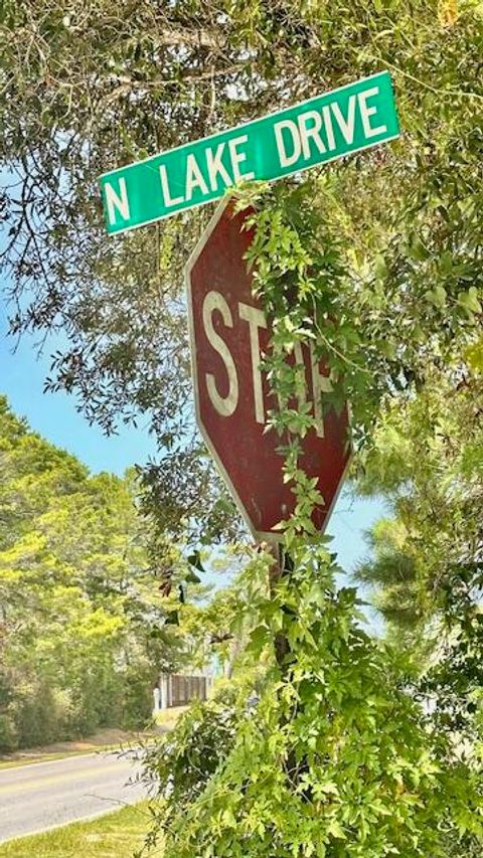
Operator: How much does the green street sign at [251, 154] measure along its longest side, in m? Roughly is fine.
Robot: ~0.68 m
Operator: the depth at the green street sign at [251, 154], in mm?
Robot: ~3131 mm
